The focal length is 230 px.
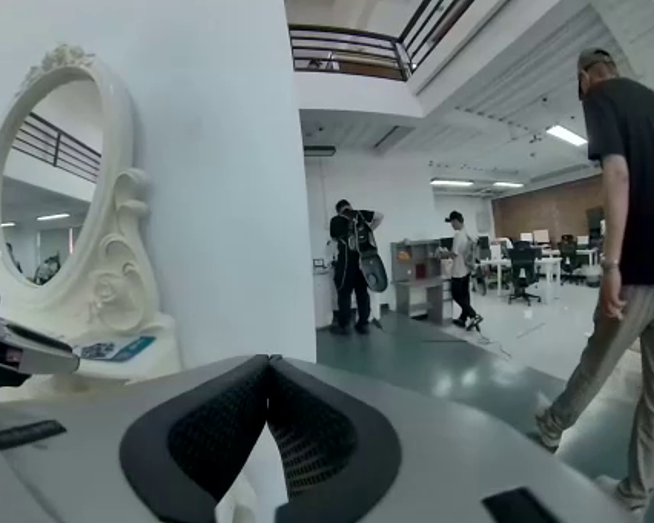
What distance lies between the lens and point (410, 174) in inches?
152.62

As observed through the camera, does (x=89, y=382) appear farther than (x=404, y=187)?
No

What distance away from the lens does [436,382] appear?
176.0 cm

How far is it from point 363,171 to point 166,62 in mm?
3523

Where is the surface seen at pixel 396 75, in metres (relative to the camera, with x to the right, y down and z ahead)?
(1.026, -2.332, 2.498)

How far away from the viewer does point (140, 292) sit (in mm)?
331

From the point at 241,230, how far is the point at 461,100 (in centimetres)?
280.2

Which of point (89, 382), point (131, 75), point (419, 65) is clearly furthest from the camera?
point (419, 65)

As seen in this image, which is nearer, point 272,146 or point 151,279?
point 151,279

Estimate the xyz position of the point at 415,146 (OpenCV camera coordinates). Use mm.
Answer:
(1501, -1815, 3527)

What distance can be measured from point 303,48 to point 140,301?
3.102 metres

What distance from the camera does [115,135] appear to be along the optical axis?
11.62 inches

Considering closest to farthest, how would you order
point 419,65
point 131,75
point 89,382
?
point 89,382 < point 131,75 < point 419,65

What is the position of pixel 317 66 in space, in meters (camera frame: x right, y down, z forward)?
(-0.002, -2.262, 2.199)

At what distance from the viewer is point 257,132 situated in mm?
440

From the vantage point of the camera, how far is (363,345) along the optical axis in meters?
2.520

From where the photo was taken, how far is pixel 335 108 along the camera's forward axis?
6.893 feet

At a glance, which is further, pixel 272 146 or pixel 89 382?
pixel 272 146

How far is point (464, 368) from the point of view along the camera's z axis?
75.71 inches

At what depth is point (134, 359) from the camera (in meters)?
0.256

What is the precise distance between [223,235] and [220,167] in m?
0.145

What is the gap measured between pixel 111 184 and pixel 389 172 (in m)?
3.964

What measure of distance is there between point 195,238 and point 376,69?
3.230 meters
